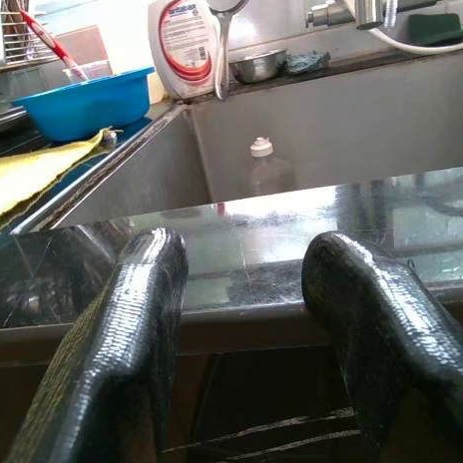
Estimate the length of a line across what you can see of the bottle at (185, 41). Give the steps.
Actual size ≈ 9.2 cm
Endpoints: (150, 41), (218, 41)
Size in the image = 218 − 150 = 68 px
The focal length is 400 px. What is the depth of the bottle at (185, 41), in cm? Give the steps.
Distance from the camera = focal length × actual size ÷ size in the image = 400 × 9.2 ÷ 68 = 54.1 cm
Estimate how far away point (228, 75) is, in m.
0.56
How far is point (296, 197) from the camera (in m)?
0.18
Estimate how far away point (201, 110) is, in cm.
57.6
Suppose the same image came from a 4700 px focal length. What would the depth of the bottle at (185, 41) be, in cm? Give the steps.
Distance from the camera = focal length × actual size ÷ size in the image = 4700 × 9.2 ÷ 68 = 635.9 cm
